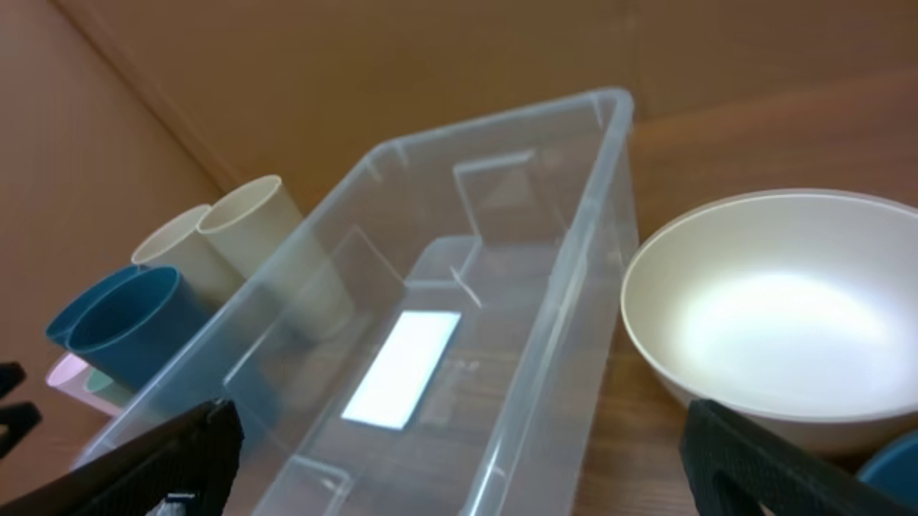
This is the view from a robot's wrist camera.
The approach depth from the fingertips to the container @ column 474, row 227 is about 41.4 cm.
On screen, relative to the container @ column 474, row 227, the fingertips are lower.
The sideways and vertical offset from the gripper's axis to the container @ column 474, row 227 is 1.8 cm right and 11.5 cm down.
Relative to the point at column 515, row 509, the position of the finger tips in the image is higher.
